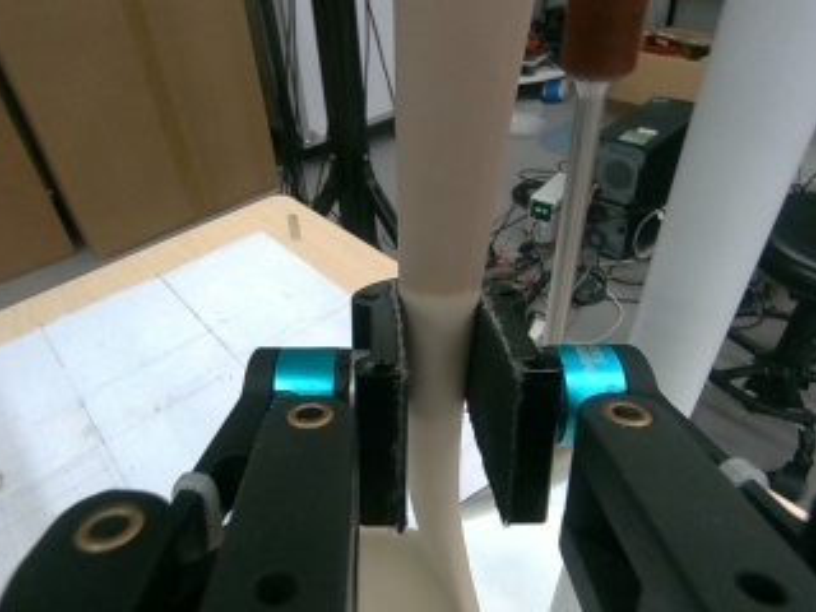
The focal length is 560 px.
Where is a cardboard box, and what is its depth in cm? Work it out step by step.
Position in the image: (131, 72)
Opposite edges: (35, 131), (250, 43)
Size in the image = sqrt((250 - 35)^2 + (131 - 43)^2) = 232 px
Real size ≈ 73.7 cm
Distance = focal length * real size / size in the image = 560 * 73.7 / 232 = 177.9 cm
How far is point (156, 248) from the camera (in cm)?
70.0
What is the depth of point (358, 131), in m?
1.479
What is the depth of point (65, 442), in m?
0.446
